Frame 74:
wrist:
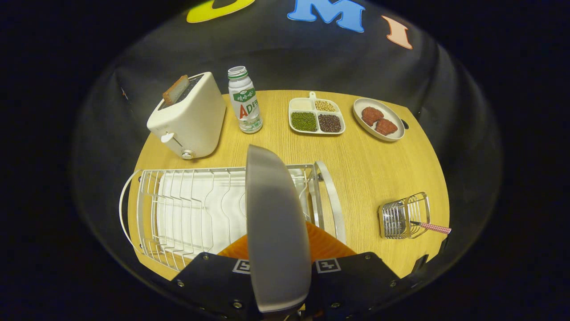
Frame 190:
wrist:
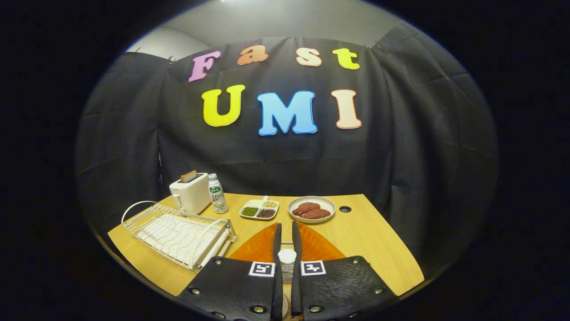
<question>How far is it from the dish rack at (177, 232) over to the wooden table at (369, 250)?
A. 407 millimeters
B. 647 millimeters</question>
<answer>B.</answer>
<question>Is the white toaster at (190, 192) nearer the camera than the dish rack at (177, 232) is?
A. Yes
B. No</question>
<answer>B.</answer>
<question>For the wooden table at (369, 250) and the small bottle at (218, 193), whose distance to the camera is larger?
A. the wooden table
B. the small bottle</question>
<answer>B.</answer>
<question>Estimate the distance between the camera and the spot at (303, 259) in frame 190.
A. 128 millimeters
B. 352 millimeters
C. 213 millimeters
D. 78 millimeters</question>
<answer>D.</answer>
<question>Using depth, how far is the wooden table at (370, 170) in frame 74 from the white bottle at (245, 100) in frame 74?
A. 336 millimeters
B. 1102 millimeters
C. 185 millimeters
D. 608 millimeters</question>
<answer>A.</answer>
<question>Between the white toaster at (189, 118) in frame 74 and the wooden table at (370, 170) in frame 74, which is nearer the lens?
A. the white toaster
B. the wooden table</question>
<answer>A.</answer>
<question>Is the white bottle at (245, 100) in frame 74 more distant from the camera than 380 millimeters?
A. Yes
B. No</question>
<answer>B.</answer>
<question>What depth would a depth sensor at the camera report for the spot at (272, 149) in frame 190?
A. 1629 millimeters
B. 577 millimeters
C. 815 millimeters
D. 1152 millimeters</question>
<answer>C.</answer>
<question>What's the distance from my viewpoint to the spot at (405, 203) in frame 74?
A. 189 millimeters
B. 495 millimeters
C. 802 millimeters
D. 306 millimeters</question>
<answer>A.</answer>
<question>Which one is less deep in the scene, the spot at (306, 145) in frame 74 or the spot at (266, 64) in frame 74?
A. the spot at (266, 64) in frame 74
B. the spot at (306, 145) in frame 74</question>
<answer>B.</answer>
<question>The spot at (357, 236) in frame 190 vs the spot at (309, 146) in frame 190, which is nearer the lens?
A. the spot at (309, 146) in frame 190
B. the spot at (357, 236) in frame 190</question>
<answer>B.</answer>
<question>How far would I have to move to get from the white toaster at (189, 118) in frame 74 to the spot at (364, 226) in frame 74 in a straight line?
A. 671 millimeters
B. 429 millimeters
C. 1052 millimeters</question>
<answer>B.</answer>
